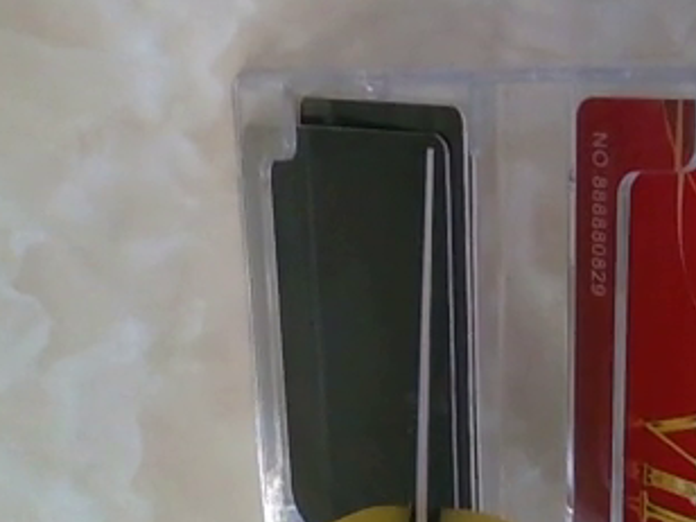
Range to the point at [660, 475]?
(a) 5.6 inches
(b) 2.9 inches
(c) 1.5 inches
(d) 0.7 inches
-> a
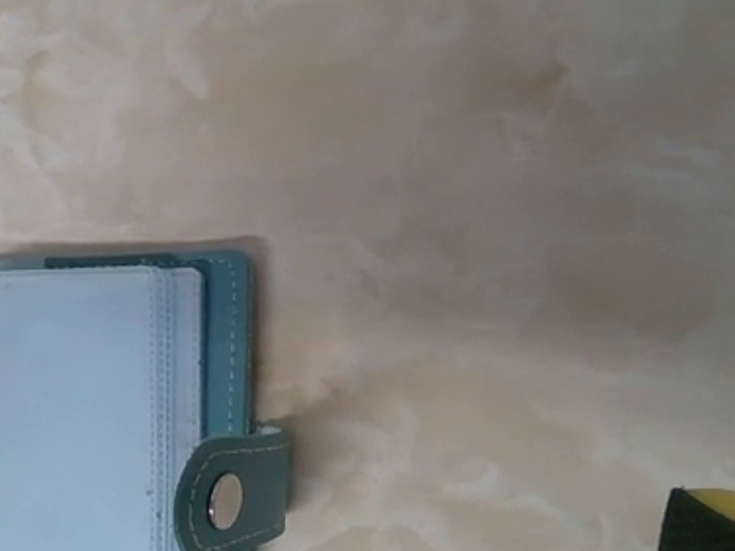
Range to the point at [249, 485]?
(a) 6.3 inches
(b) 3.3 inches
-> a
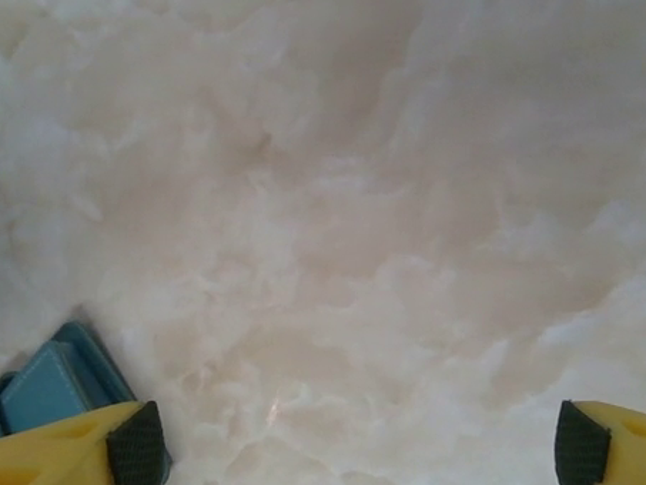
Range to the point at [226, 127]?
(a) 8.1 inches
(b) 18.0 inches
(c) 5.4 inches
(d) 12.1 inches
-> a
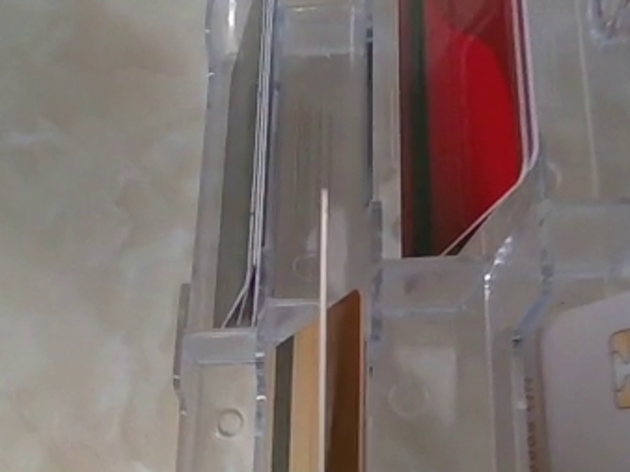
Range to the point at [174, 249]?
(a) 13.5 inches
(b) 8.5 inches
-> b
